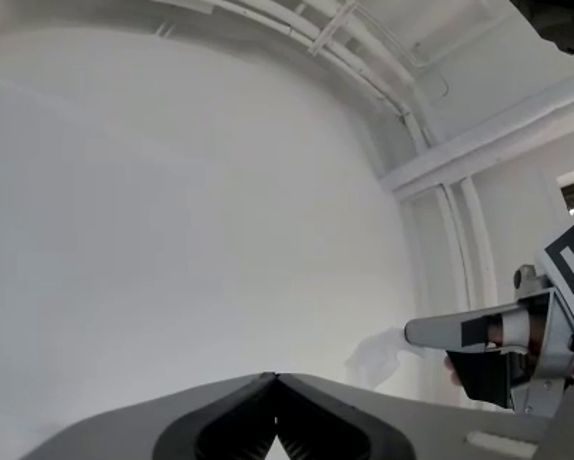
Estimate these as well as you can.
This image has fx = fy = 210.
Q: Find the distance between the point at (212, 210) and the camera. Use a full sentence.
A: The point at (212, 210) appears at a camera distance of 29.1 in.
Q: Find the distance between the point at (400, 392) and the camera. Use a full sentence.
A: The point at (400, 392) appears at a camera distance of 38.4 in.
Q: Find the distance between the point at (148, 348) and the camera. Use a full sentence.
A: The point at (148, 348) appears at a camera distance of 18.5 in.
Q: Find the distance between the point at (449, 251) and the camera. Use a full sentence.
A: The point at (449, 251) appears at a camera distance of 51.5 in.
Q: Find the distance between the point at (301, 222) and the camera. Use a full sentence.
A: The point at (301, 222) appears at a camera distance of 37.5 in.
